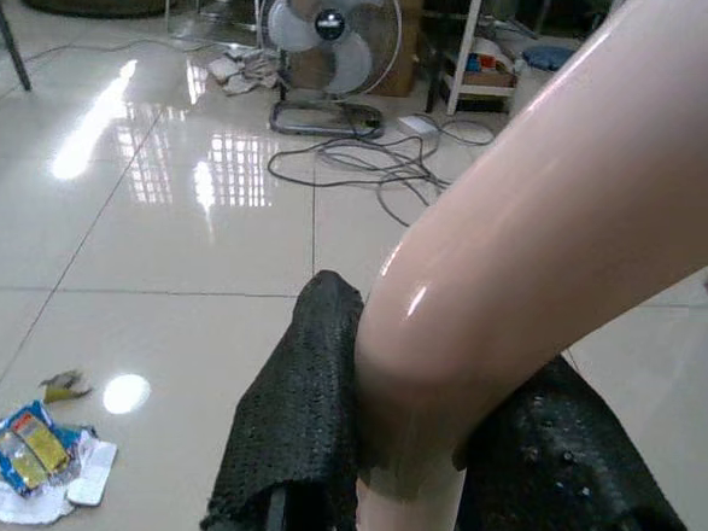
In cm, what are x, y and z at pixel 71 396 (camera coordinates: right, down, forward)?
(-45.4, 21.0, 79.7)

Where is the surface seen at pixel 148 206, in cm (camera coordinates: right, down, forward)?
(-49.6, -14.1, 119.4)

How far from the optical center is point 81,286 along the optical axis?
979 millimetres

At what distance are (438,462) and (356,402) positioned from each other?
0.70 inches

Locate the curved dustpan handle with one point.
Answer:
[543,204]

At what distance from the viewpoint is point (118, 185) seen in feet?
4.087

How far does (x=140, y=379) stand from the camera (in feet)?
2.743

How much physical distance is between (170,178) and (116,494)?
82.3cm

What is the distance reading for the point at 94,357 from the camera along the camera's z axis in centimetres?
86.1

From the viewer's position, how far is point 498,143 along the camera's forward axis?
0.202ft

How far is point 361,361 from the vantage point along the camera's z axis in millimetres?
65

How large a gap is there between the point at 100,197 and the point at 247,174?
0.366 metres

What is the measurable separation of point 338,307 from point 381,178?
4.391 ft

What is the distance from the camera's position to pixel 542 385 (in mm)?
61

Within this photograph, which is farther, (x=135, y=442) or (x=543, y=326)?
(x=135, y=442)

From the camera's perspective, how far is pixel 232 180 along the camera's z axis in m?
1.315

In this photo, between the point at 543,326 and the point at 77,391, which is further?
the point at 77,391

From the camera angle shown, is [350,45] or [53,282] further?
[350,45]
